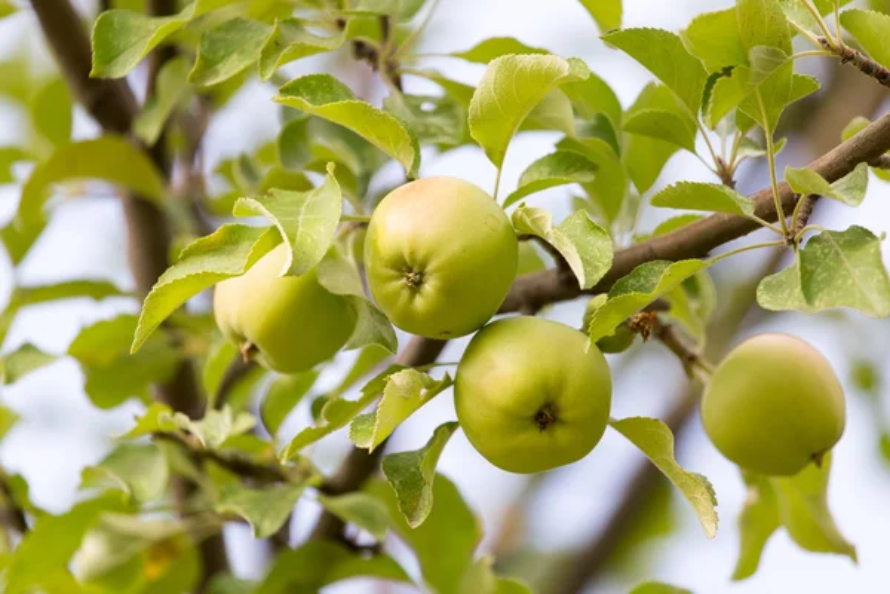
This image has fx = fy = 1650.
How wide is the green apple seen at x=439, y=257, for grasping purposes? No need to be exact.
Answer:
My estimate is 2 inches.
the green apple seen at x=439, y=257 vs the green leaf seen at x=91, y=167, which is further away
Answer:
I think the green leaf.
